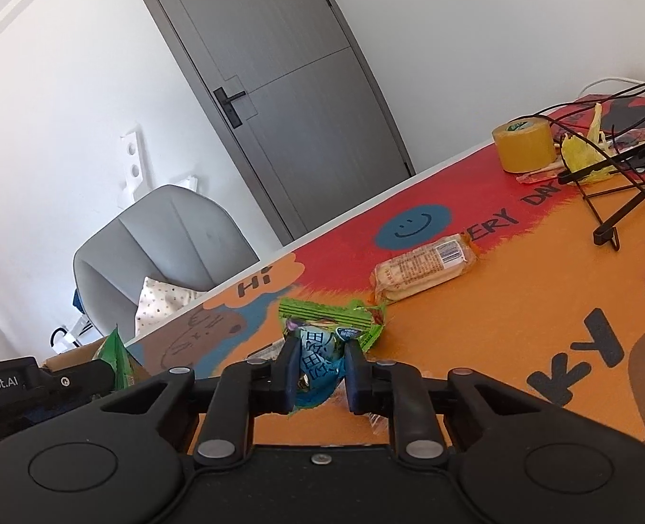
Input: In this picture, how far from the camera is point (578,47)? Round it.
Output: Roughly 49 centimetres from the viewpoint.
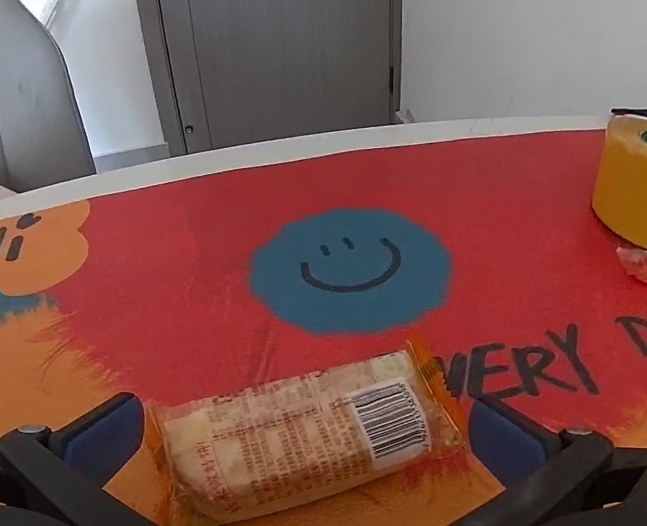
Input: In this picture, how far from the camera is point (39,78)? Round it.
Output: Roughly 63 centimetres from the viewpoint.
